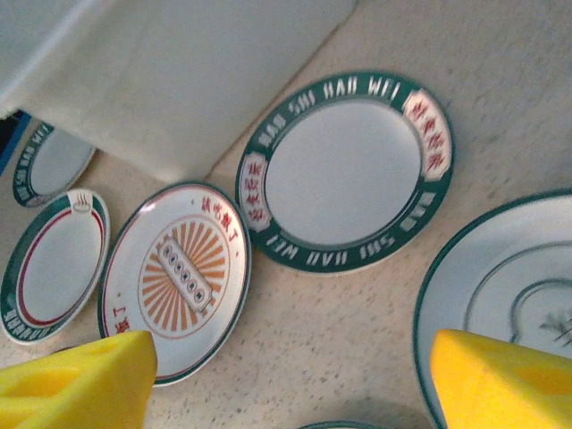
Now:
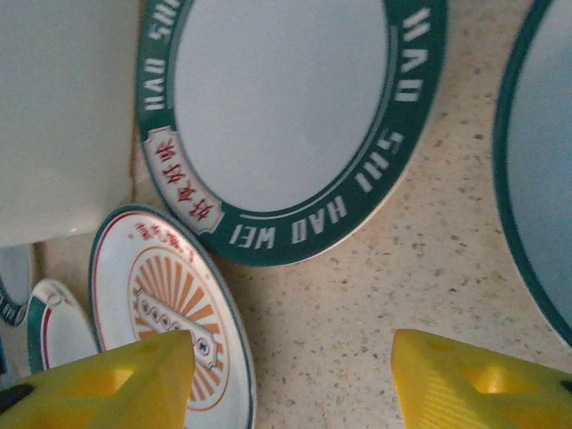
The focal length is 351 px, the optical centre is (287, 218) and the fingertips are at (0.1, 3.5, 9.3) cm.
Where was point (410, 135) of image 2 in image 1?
[397, 244]
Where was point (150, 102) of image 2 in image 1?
[263, 138]
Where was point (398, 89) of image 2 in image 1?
[403, 220]
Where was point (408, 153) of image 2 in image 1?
[392, 251]
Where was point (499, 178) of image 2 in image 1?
[424, 284]
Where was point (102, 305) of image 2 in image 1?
[132, 232]
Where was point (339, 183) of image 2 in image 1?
[350, 246]
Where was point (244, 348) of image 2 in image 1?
[238, 309]
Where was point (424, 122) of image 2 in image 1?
[406, 241]
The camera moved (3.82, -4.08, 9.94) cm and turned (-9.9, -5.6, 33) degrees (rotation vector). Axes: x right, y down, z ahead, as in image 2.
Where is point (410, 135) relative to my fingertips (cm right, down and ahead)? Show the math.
In image 1: (397, 244)
Lens distortion: small
With the camera's turn undone = (397, 244) rotated by (9.9, 5.6, -33) degrees = (415, 108)
Parallax in y = 108 - 135 = -27 px
Pixels from centre = 108 - 218 = -110 px
Depth = (focal length · move down - pixels from centre · move ahead) / parallax = (351 · (-4.08) - (-110) · 9.94) / (-27) = (-1432.08 - (-1093.4)) / (-27) = -338.68 / (-27) = 12.5 cm
Right of the camera = (x - centre x) · depth / focal length = (410 - 287) · 12.5 / 351 = 4.4 cm
Down from the camera = (y - centre y) · depth / focal length = (135 - 218) · 12.5 / 351 = -3.0 cm
From the fingertips = (right, down, depth) - fingertips = (4.4, -3.0, 12.5) - (0.1, 3.5, 9.3) = (4.3, -6.5, 3.2) cm
Between the fingers? no
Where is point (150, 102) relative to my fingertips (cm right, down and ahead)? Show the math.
In image 1: (263, 138)
Lens distortion: small
With the camera's turn undone = (263, 138) rotated by (9.9, 5.6, -33) degrees = (236, 93)
Parallax in x = 236 - 150 = 86 px
Pixels from centre = 236 - 287 = -51 px
Depth = (focal length · move right - pixels from centre · move ahead) / parallax = (351 · 3.82 - (-51) · 9.94) / 86 = (1340.82 - (-506.94)) / 86 = 1847.76 / 86 = 21.5 cm
Right of the camera = (x - centre x) · depth / focal length = (150 - 287) · 21.5 / 351 = -8.4 cm
Down from the camera = (y - centre y) · depth / focal length = (102 - 218) · 21.5 / 351 = -7.1 cm
From the fingertips = (right, down, depth) - fingertips = (-8.4, -7.1, 21.5) - (0.1, 3.5, 9.3) = (-8.5, -10.6, 12.2) cm
Between the fingers? no
